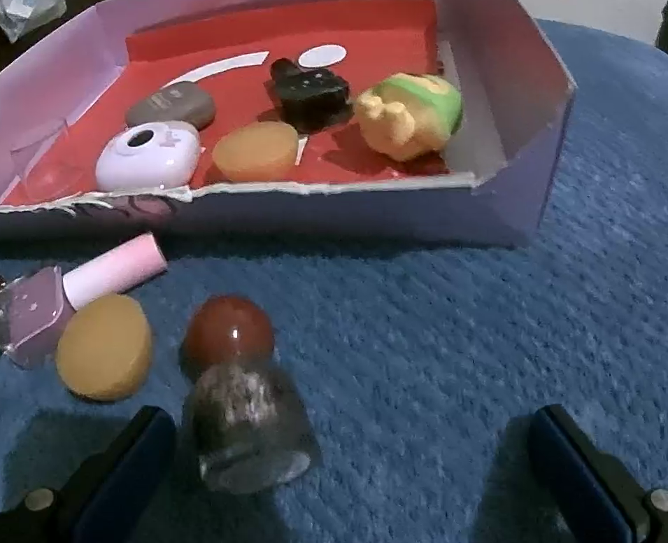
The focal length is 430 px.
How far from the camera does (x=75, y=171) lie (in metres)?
0.22

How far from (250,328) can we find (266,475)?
0.04 m

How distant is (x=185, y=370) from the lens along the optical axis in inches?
5.28

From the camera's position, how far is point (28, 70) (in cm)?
23.0

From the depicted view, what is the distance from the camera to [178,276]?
0.16m

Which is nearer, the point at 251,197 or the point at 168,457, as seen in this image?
the point at 168,457

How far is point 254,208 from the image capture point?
5.46 inches

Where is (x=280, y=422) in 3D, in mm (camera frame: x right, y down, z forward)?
(-13, 36, 98)

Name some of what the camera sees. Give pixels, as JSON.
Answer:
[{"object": "glass bottle", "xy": [245, 424]}]

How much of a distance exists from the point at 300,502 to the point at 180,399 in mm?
51

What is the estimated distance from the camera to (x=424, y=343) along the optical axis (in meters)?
0.13

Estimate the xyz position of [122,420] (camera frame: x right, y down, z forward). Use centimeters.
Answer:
(-7.1, 4.9, 12.4)

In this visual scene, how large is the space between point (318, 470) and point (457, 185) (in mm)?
90

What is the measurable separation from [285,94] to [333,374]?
0.14m

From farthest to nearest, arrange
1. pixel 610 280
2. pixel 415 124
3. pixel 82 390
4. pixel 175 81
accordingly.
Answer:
1. pixel 175 81
2. pixel 415 124
3. pixel 610 280
4. pixel 82 390

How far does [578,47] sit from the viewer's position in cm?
27.9

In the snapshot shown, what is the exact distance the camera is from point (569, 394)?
0.11 metres

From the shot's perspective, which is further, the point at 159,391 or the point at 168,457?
the point at 159,391
